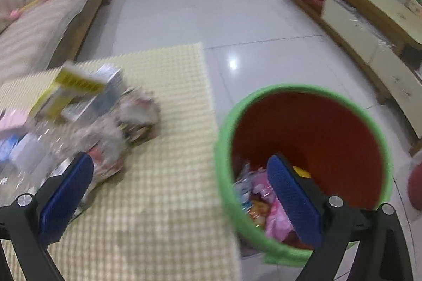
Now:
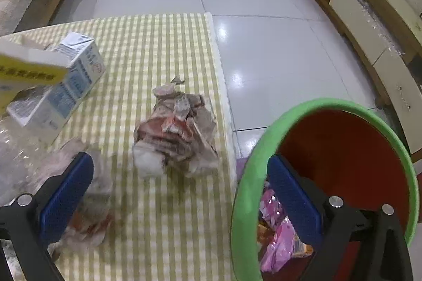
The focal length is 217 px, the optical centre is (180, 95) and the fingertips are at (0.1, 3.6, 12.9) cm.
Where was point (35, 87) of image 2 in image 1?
[84, 96]
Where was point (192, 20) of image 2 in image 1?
[188, 49]
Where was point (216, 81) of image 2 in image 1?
[210, 94]
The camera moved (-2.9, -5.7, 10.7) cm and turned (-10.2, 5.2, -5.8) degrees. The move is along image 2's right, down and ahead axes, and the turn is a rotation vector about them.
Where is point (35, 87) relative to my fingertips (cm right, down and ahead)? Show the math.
Same point in image 1: (84, 96)
Lens distortion: significant, but it mostly cancels in the depth
With the camera's turn undone = (84, 96) rotated by (10.2, -5.2, 5.8) degrees = (60, 45)
Disparity in y = 45 − 87 = -42 px
Pixels from centre = 45 − 95 = -50 px
Depth = (focal length × move down − pixels from centre × move ahead) ÷ disparity = (217 × (-5.7) − (-50) × 10.7) ÷ (-42) = (-1236.9 − (-535)) ÷ (-42) = -701.9 ÷ (-42) = 16.7 cm
Right of the camera ≈ -13.4 cm
Down from the camera ≈ -0.7 cm
From the fingertips = (right, down, depth) − fingertips = (-13.4, -0.7, 16.7) − (0.1, 3.6, 12.9) = (-13.5, -4.3, 3.8) cm
Would the fingertips close on that exact spot? no
